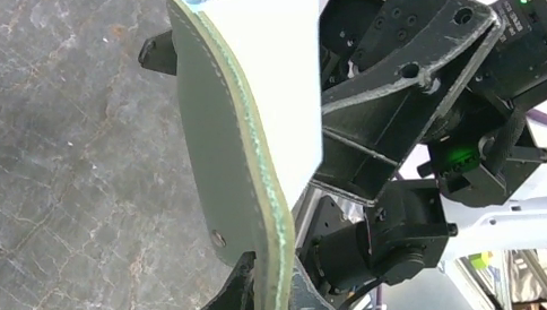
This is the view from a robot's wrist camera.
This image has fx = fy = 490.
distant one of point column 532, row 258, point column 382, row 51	Point column 532, row 258.
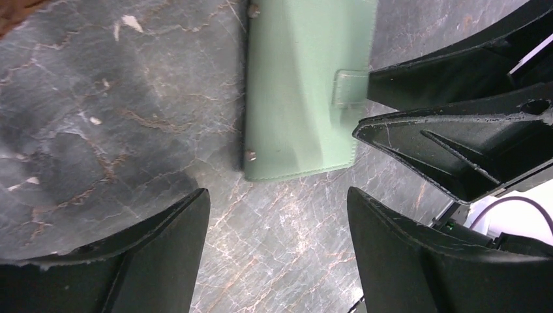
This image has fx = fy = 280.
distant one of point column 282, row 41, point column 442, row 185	Point column 442, row 185.
